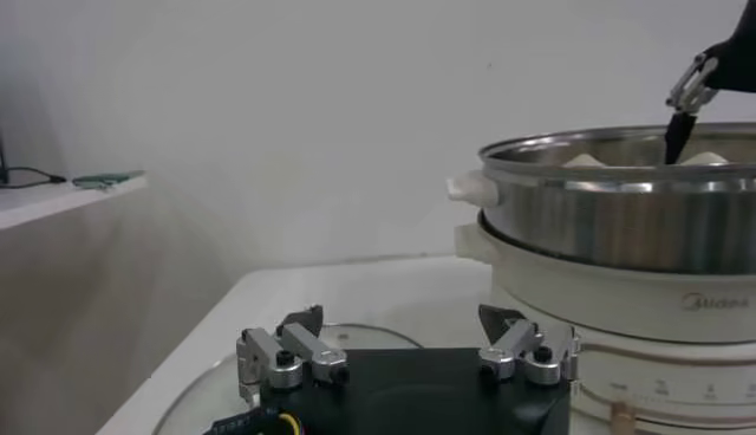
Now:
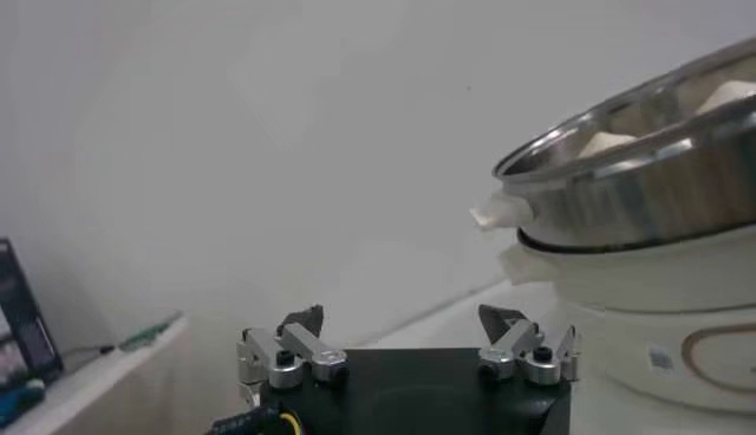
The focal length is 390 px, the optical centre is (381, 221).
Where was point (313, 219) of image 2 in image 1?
[301, 132]
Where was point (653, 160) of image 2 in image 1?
[616, 190]
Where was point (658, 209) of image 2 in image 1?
[601, 234]
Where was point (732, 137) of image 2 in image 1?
[685, 196]
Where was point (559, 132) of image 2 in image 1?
[551, 140]
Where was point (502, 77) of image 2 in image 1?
[528, 68]
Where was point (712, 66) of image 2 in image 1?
[708, 134]
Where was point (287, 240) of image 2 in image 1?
[269, 143]
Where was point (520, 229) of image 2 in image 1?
[482, 210]
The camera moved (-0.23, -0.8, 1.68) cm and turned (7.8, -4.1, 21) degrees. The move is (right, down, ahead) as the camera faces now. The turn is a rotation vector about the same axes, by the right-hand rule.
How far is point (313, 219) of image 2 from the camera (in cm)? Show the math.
Match in image 1: (301, 132)
Lens distortion: small
With the camera's turn undone = (301, 132) rotated by (-7.8, 4.1, -21) degrees = (314, 215)
Disparity in y = 215 − 219 = -4 px, too small to triangulate
Estimated depth ≈ 68.8 cm
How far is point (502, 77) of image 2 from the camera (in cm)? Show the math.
Match in image 1: (528, 68)
Lens distortion: small
With the camera's turn undone = (528, 68) rotated by (-7.8, 4.1, -21) degrees = (497, 77)
Disparity in x = 497 − 502 = -5 px, too small to triangulate
Estimated depth ≈ 63.0 cm
